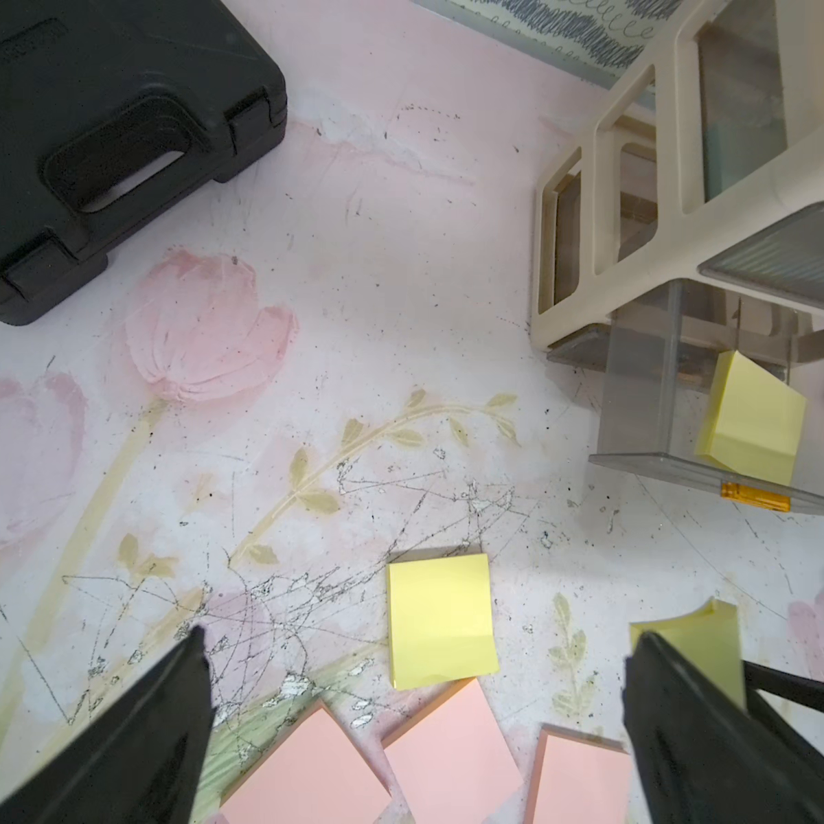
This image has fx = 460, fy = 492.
The breadth of the yellow sticky note located at (440, 602) is about 8 cm.
The depth of the yellow sticky note located at (440, 602) is 33 cm.
